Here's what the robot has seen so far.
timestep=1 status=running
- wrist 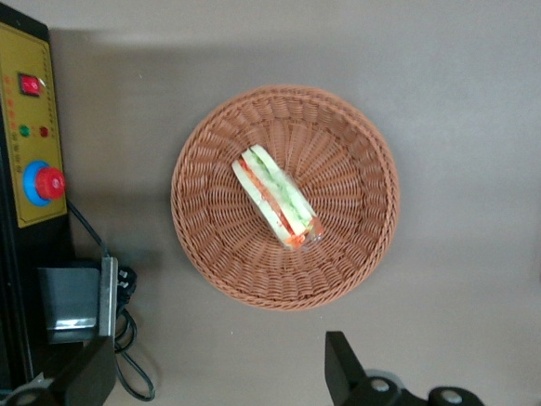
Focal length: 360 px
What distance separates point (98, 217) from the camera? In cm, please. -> 53.7
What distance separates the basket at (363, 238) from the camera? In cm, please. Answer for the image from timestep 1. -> 48.9
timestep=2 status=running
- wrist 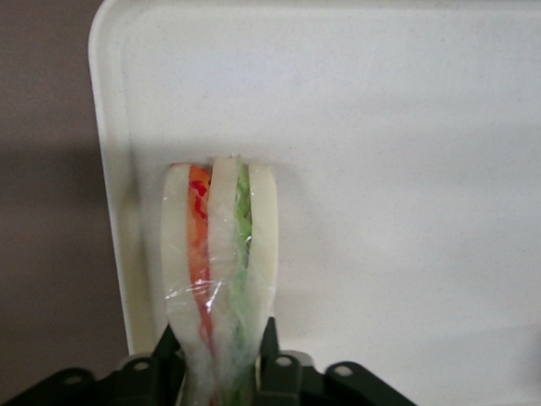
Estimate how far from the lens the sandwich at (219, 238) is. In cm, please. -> 13.7
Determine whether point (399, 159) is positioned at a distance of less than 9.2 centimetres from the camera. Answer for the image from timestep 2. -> Nope
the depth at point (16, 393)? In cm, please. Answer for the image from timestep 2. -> 20.1
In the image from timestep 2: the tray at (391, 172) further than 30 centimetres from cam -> Nope
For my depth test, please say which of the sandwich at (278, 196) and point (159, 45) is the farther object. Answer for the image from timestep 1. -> point (159, 45)
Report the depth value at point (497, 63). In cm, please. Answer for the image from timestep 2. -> 18.7
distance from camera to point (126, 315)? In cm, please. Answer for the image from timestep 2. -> 19.2
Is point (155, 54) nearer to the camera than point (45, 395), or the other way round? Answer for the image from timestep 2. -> point (45, 395)
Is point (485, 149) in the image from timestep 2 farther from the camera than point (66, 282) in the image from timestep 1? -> Nope
